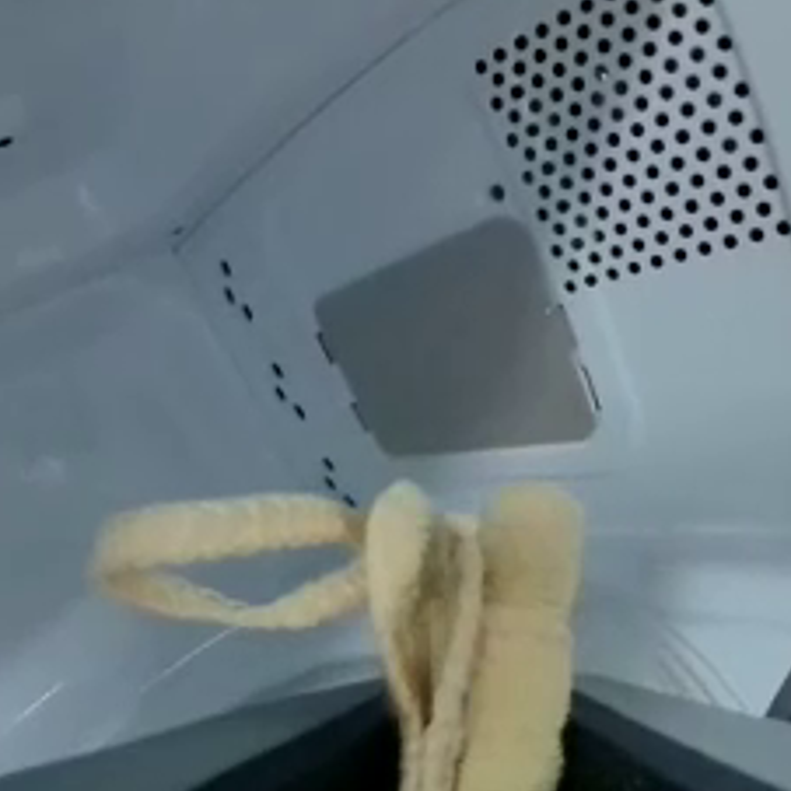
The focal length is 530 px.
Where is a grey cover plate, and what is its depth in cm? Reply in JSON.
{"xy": [456, 337], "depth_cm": 16.3}
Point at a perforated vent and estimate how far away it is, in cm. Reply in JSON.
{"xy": [628, 113], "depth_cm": 10.4}
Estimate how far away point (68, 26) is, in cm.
8.0
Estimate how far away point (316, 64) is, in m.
0.125
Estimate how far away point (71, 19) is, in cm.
7.9
